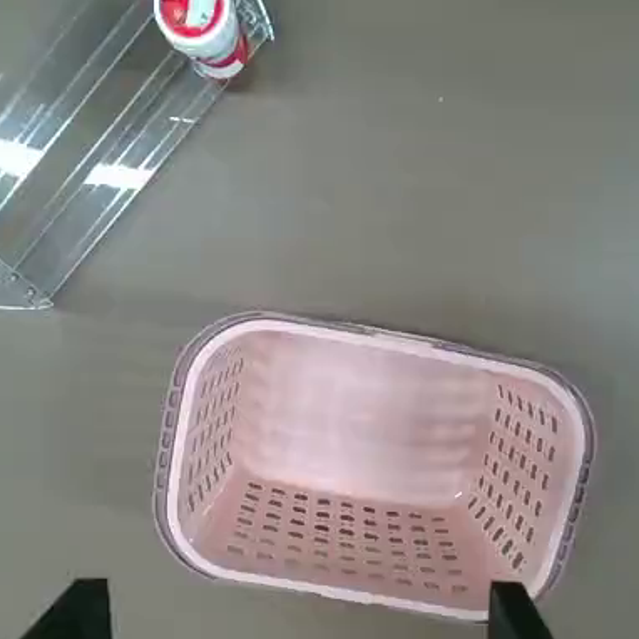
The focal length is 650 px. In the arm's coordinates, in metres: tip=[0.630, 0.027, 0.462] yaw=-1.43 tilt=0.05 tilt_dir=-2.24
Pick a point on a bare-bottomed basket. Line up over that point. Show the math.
Bare-bottomed basket: at (337, 589)
Spot straight below the gripper: (318, 354)
Gap right in the image ≈ 0.012 m
Gap up in the image ≈ -0.155 m
Image right, in the arm's axes = (cos(yaw), sin(yaw)) = (cos(-1.43), sin(-1.43)) = (0.140, -0.990)
Image up, in the arm's axes = (-sin(yaw), cos(yaw)) = (0.990, 0.140)
Move = gap right × image right + gap up × image up = 0.012 × (0.140, -0.990) + (-0.155) × (0.990, 0.140) = (-0.152, -0.034) m
New position = tip + move = (0.630, 0.027) + (-0.152, -0.034) = (0.478, -0.007) m
Distance to move = √((-0.152)² + (-0.034)²) = 0.156 m
Lined up to begin with (within 0.02 m)? 0.156 ≥ 0.02, so no
